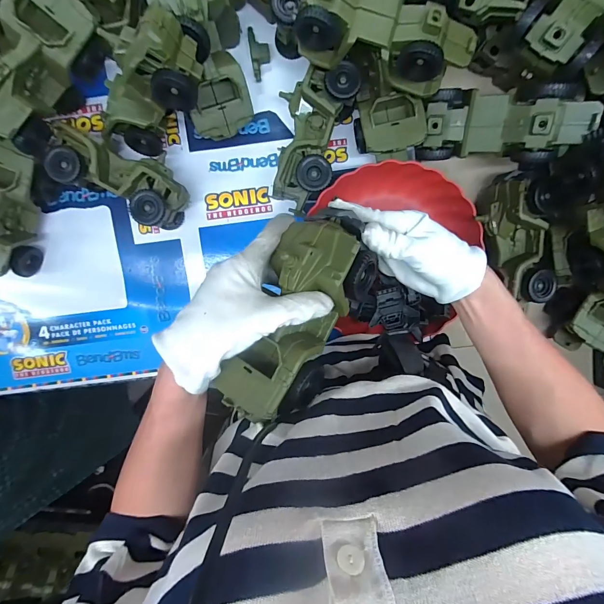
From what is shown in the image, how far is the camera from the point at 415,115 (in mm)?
423

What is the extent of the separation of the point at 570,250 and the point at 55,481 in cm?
96.4

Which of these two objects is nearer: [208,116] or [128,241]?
[208,116]

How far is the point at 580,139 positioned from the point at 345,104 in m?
0.27

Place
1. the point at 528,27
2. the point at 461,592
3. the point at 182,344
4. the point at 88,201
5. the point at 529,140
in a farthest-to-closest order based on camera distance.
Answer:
the point at 88,201
the point at 529,140
the point at 528,27
the point at 182,344
the point at 461,592

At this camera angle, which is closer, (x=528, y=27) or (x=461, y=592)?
(x=461, y=592)

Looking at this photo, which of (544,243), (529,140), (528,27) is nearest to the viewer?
(528,27)

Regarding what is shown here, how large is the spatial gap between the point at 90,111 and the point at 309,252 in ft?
1.42

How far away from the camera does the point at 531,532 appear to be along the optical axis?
0.16 metres

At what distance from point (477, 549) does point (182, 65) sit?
1.468ft

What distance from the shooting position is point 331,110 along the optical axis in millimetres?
415

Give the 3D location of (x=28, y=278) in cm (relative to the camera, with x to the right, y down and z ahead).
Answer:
(-40.1, -3.4, 50.5)

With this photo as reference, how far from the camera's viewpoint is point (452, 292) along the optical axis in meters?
0.32

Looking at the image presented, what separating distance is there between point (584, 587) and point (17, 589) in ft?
3.04

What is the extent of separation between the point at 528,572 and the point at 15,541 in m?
0.88

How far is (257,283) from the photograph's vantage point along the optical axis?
0.29 metres

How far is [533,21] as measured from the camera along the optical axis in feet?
1.14

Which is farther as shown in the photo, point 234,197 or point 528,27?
point 234,197

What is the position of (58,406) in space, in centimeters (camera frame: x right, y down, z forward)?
(-53.4, 22.9, 75.2)

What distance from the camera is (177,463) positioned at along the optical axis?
0.30 metres

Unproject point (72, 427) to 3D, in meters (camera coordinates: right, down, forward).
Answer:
(-0.493, 0.269, 0.737)

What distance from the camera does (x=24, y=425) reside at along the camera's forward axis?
0.64m

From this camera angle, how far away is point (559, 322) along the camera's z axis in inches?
19.39
